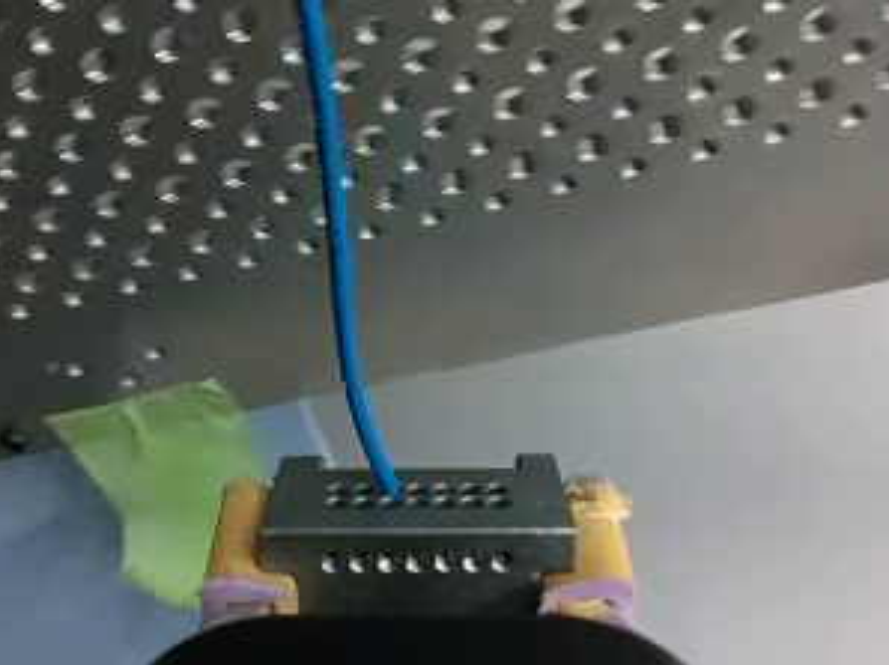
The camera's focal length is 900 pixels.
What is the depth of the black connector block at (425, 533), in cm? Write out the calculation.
Physical span ~ 4.1 cm
Endpoints: (257, 536), (576, 532)
Span in the image = sqrt((576 - 257)**2 + (536 - 532)**2) = 319 px
Depth = focal length * physical span / span in the image = 900 * 4.1 / 319 = 11.6 cm
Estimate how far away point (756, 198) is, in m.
0.269
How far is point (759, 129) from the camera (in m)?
0.252
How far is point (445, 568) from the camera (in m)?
0.115
